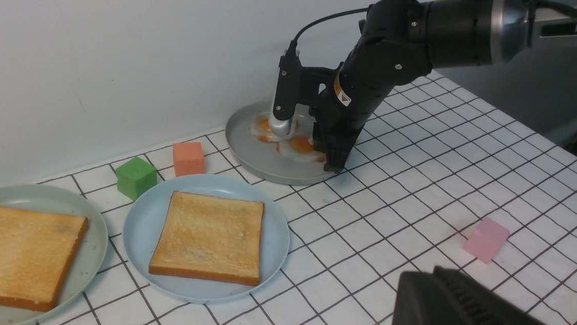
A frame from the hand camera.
Panning which way, right or left, would be sensible if you want the pink block at 487,239 centred in the shot?
Right.
Splitting the image down the middle, would the left piece hold more or less of the pink block at 487,239 than the right piece?
Less.
